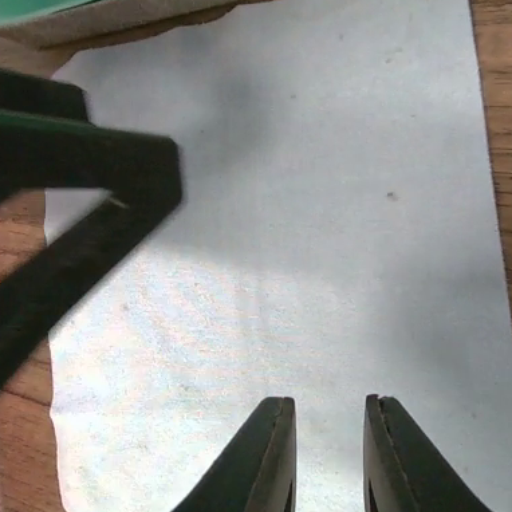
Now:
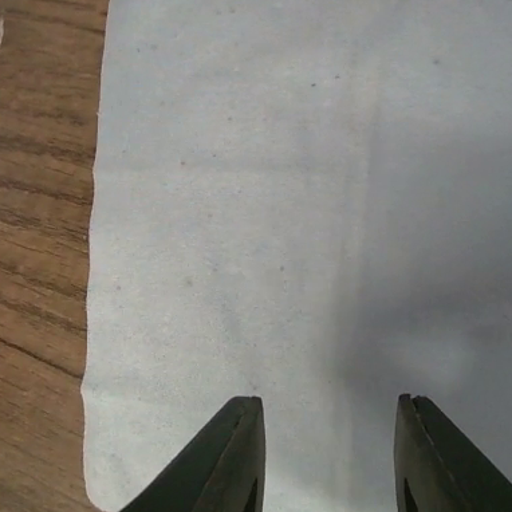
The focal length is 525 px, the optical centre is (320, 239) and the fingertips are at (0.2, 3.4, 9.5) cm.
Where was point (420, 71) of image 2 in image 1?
[282, 106]
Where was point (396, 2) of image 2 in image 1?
[256, 54]
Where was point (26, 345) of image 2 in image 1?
[3, 385]
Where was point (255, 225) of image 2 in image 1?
[171, 251]
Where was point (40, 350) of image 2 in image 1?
[15, 387]
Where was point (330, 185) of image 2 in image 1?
[225, 210]
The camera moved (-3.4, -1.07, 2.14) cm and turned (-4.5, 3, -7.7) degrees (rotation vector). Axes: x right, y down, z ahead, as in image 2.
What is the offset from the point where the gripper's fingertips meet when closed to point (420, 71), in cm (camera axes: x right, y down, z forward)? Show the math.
Same point in image 1: (282, 106)
Lens distortion: small
Corrected for the turn = (282, 106) rotated by (4.5, -3, 7.7) degrees = (275, 55)
Disparity in x = 275 - 420 = -145 px
Pixels from centre = 275 - 320 = -45 px
Depth = (focal length * move right - pixels from centre * move ahead) / disparity = (525 * (-3.4) - (-45) * 2.14) / (-145) = (-1785 - (-96.3)) / (-145) = -1688.7 / (-145) = 11.6 cm
Right of the camera = (x - centre x) * depth / focal length = (420 - 320) * 11.6 / 525 = 2.2 cm
Down from the camera = (y - centre y) * depth / focal length = (71 - 239) * 11.6 / 525 = -3.7 cm
From the fingertips = (right, down, depth) - fingertips = (2.2, -3.7, 11.6) - (0.2, 3.4, 9.5) = (2.0, -7.1, 2.1) cm
Between the fingers? no
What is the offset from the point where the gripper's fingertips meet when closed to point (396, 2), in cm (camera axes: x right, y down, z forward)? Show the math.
Same point in image 1: (256, 54)
Lens distortion: small
Corrected for the turn = (256, 54) rotated by (4.5, -3, 7.7) degrees = (255, -4)
Disparity in x = 255 - 396 = -141 px
Pixels from centre = 255 - 320 = -65 px
Depth = (focal length * move right - pixels from centre * move ahead) / disparity = (525 * (-3.4) - (-65) * 2.14) / (-141) = (-1785 - (-139.1)) / (-141) = -1645.9 / (-141) = 11.7 cm
Right of the camera = (x - centre x) * depth / focal length = (396 - 320) * 11.7 / 525 = 1.7 cm
Down from the camera = (y - centre y) * depth / focal length = (2 - 239) * 11.7 / 525 = -5.3 cm
From the fingertips = (right, down, depth) - fingertips = (1.7, -5.3, 11.7) - (0.2, 3.4, 9.5) = (1.5, -8.7, 2.2) cm
Between the fingers? no
